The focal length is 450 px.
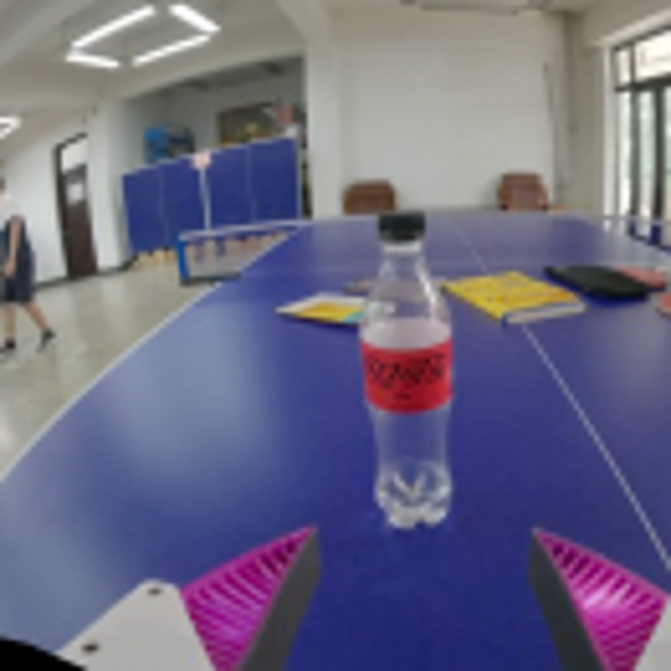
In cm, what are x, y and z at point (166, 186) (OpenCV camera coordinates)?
(-280.0, -237.1, 656.1)

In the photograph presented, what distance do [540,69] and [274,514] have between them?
7079 millimetres

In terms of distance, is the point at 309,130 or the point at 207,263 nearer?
the point at 207,263

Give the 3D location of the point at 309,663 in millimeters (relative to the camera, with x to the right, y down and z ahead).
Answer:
(-28, 209, 233)

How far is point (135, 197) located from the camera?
6.677 metres

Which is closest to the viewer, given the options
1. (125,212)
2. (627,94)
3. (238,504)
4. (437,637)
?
(437,637)

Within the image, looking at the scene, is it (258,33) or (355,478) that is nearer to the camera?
(355,478)

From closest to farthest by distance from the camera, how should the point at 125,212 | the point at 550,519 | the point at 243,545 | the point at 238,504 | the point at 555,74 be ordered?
the point at 550,519 < the point at 243,545 < the point at 238,504 < the point at 555,74 < the point at 125,212

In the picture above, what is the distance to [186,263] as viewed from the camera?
1.380 meters

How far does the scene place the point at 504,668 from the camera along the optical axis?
0.204 m

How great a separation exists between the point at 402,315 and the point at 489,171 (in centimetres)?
656.8

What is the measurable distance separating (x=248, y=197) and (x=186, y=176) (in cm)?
112.3

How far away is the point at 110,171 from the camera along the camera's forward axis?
22.193 feet

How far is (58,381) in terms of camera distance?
302.1 centimetres

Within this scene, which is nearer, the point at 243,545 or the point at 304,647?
the point at 304,647

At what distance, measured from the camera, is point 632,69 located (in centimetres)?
408.8

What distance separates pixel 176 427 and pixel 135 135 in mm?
8749

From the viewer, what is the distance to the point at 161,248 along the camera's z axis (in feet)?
22.797

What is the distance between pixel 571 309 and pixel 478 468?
525mm

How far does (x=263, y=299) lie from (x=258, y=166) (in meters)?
5.787

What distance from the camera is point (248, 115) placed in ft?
27.170

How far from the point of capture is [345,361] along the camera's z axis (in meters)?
0.687

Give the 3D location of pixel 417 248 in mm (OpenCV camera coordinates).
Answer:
(51, -57, 283)
